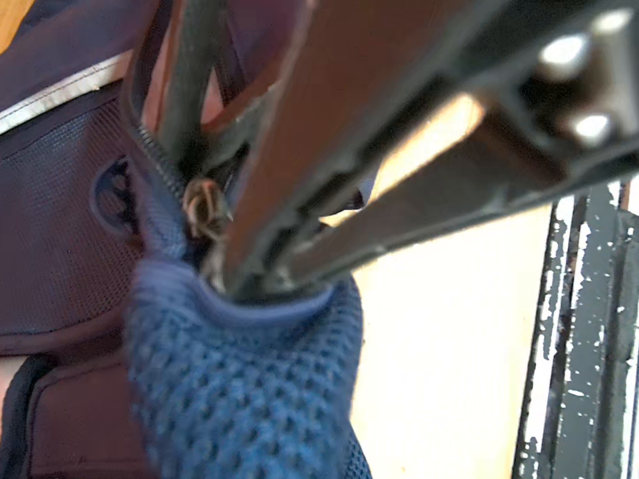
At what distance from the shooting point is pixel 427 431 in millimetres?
290

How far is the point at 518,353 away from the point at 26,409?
11.51 inches

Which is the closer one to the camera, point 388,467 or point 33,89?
point 33,89

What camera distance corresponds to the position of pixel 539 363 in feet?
0.990

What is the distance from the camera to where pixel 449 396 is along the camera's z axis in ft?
0.963

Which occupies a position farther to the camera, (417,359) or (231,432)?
(417,359)

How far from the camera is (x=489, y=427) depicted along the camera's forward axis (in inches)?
11.54

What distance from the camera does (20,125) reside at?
17.7cm

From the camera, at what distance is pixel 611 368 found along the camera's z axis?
0.305m

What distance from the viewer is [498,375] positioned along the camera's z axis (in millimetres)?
298

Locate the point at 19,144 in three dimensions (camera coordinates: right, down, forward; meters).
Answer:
(-0.153, -0.045, 0.177)

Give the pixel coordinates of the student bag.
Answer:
[21,235]

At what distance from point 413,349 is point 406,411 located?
3.9cm

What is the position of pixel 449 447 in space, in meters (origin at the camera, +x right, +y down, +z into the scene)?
(0.082, 0.126, 0.290)

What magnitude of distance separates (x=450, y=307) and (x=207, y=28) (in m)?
0.265

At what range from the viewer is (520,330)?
30.2 cm

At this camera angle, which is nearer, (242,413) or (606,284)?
(242,413)

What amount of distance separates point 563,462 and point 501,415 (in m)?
0.045
